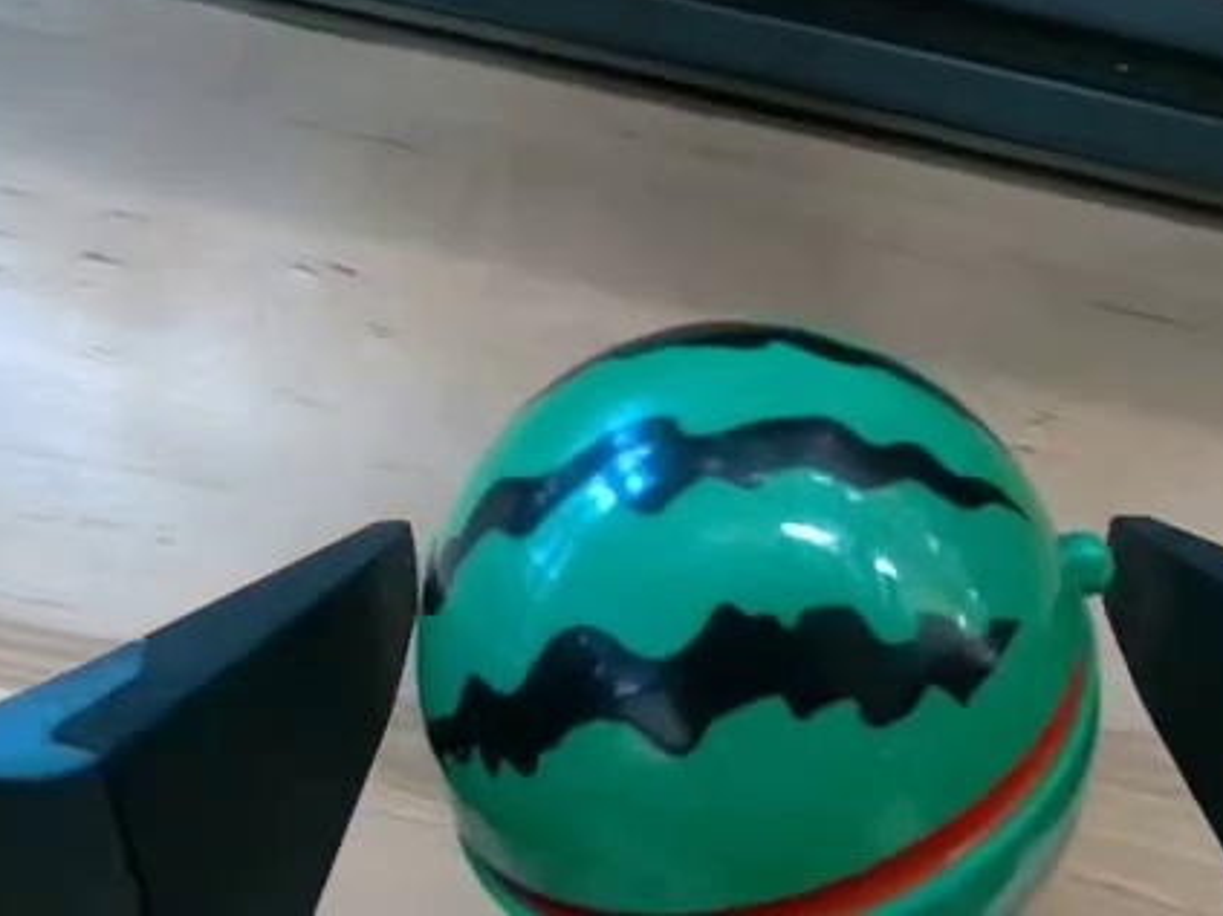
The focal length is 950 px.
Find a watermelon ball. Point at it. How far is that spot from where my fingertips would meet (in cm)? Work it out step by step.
Where the fingertips would meet: pixel (770, 561), depth ~ 10.9 cm
Watermelon ball: pixel (758, 637), depth ~ 6.6 cm
Ahead = object depth - fingertip depth = 6.6 - 10.9 = -4.3 cm
Right of the fingertips ~ -0.5 cm
Down from the fingertips ~ -0.2 cm
Distance = sqrt(ahead**2 + right**2 + down**2) = sqrt((-4.3)**2 + (-0.5)**2 + (-0.2)**2) = 4.3 cm
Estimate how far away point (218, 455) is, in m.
0.129
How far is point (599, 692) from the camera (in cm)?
6.7
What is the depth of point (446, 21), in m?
0.110
